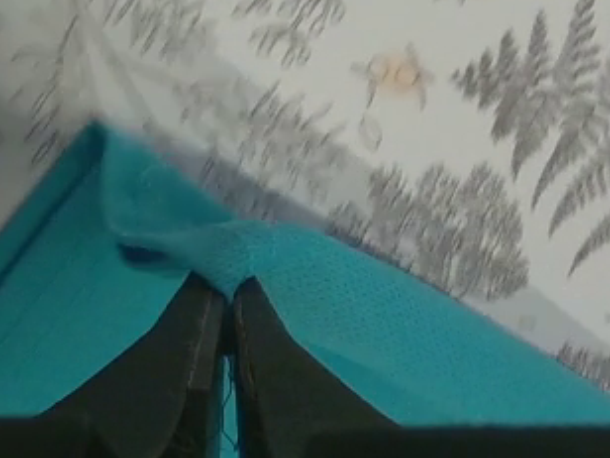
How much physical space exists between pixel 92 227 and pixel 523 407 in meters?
0.135

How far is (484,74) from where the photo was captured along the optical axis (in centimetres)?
21.7

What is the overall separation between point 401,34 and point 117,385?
0.459 ft

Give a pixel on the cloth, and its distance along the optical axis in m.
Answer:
[403,330], 0.188 m

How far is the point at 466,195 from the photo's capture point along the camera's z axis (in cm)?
22.7

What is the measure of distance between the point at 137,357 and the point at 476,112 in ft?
0.488

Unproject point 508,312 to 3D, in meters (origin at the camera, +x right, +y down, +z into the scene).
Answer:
(0.062, 0.026, 0.249)

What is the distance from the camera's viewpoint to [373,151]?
8.21 inches

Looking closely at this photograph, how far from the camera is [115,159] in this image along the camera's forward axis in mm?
176

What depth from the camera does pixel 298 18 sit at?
0.614 feet

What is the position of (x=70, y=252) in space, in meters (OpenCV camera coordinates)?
(-0.055, 0.006, 0.180)

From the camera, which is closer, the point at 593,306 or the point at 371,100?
the point at 371,100

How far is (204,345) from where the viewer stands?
10.4 cm

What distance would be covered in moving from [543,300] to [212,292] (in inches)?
6.13

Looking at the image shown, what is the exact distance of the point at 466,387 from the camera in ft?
0.702

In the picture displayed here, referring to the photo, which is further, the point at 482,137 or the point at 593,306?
the point at 593,306

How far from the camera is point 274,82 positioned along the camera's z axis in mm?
189

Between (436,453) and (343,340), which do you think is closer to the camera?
(436,453)
